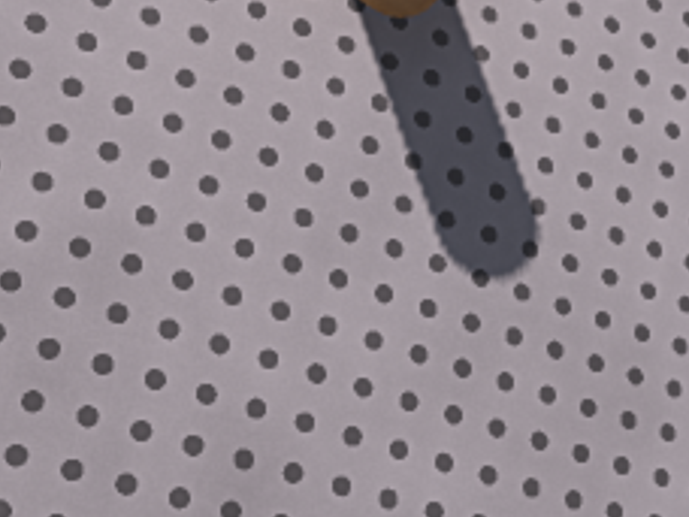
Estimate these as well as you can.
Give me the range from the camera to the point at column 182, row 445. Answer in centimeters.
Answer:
About 28.1 centimeters.
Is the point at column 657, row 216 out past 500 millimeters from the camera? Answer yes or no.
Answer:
No
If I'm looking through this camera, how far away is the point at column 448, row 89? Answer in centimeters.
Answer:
Close to 32.6 centimeters.
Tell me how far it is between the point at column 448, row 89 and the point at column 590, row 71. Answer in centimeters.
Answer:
Around 4.3 centimeters.
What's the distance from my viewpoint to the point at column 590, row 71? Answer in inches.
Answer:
Close to 13.5 inches.
